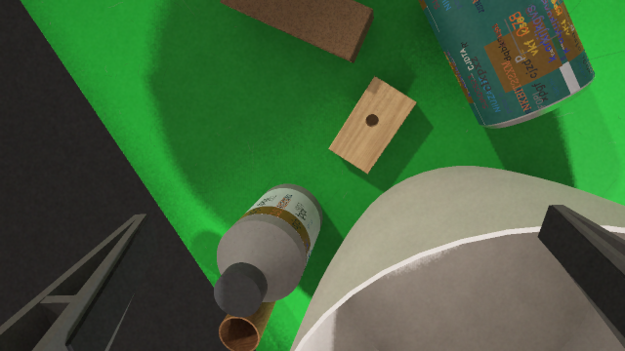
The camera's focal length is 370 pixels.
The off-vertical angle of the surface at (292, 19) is 90°.
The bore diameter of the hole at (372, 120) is 1 centimeter.
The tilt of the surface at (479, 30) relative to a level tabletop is 31°.
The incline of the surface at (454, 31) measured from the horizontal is 55°.
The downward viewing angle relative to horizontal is 73°.
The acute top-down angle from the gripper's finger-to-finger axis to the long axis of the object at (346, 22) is 25°.
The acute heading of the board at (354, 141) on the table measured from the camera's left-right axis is 59°.
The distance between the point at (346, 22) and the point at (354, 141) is 9 centimeters.
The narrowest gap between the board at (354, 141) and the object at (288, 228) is 5 centimeters.
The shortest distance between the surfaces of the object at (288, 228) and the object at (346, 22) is 12 centimeters.
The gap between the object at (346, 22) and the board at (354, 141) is 2 centimeters.
